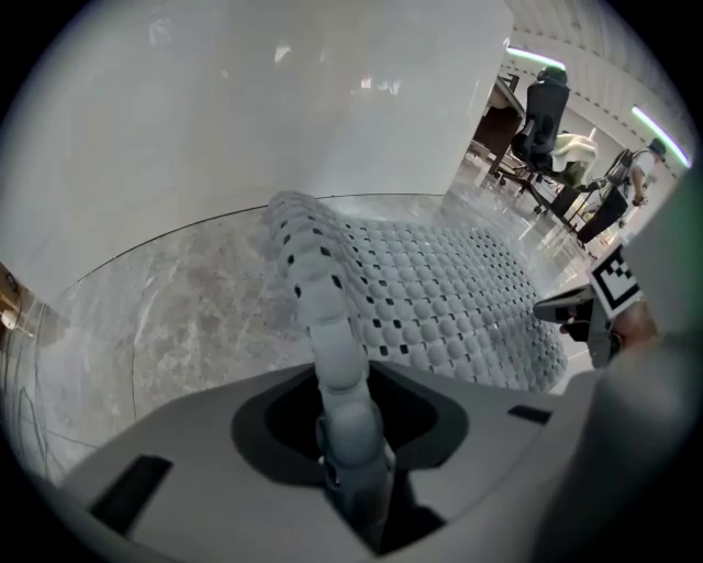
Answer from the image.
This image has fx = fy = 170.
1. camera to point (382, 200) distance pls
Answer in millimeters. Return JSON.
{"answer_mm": 344}
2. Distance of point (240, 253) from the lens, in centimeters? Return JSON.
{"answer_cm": 21.3}
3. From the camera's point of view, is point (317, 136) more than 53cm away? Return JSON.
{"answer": false}
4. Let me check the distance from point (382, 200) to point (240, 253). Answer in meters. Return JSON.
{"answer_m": 0.302}
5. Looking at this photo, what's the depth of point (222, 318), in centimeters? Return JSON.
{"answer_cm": 16.1}
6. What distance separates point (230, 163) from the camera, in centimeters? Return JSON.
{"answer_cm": 19.4}
